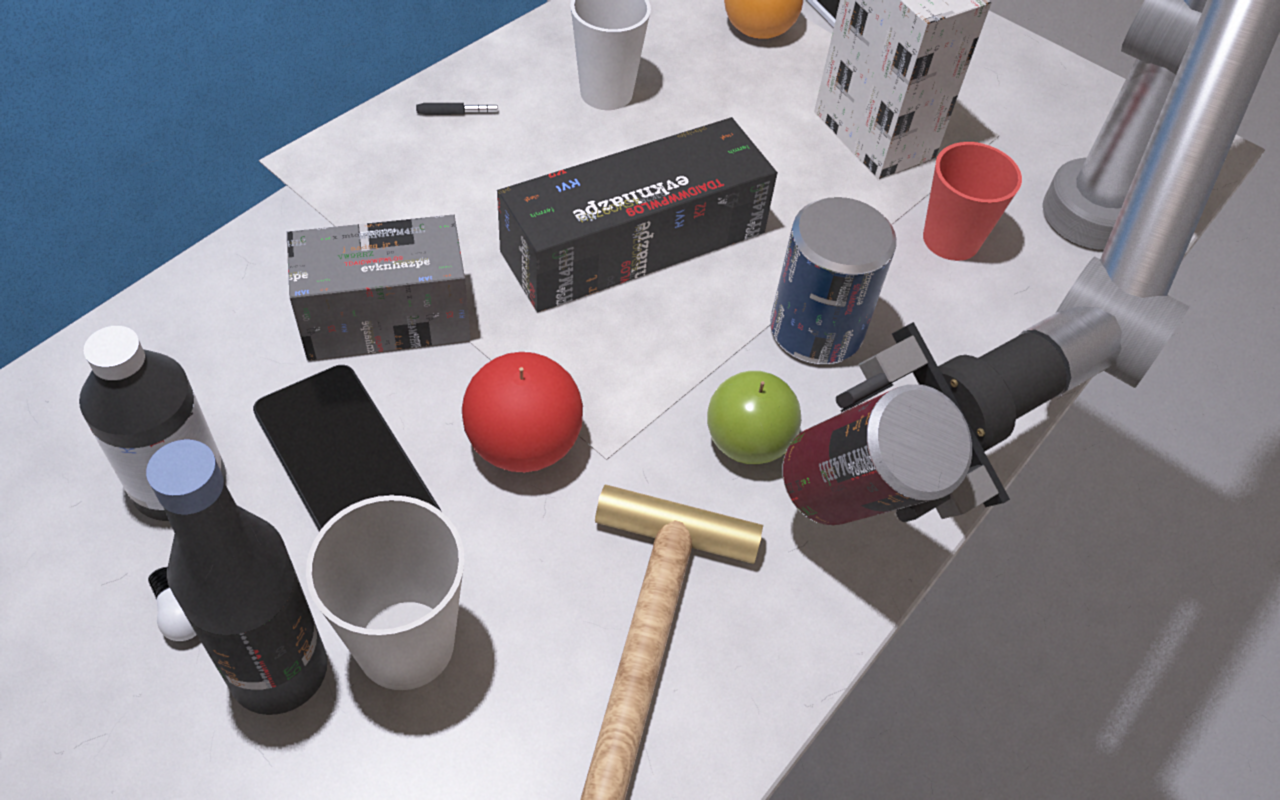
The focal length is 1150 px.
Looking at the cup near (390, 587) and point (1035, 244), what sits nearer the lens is the cup near (390, 587).
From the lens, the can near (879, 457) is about 63 cm away.
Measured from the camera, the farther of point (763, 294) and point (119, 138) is point (119, 138).
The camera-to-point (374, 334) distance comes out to 84 cm.
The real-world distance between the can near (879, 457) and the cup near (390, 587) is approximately 31 cm.
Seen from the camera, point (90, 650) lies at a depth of 71 cm.
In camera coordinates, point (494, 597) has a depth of 75 cm.
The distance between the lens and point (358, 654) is 66 cm.
